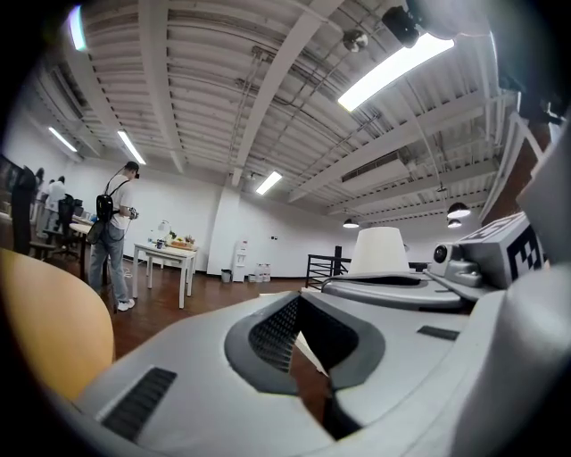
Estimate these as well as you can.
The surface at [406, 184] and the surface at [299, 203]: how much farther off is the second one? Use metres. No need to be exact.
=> Approximately 1.7m.
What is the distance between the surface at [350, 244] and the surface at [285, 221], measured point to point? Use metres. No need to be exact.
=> Approximately 3.3m.
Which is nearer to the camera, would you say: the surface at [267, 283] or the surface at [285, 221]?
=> The surface at [267, 283].
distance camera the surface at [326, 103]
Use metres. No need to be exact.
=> Approximately 1.4m.
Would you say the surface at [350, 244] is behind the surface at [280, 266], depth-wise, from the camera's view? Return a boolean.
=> True
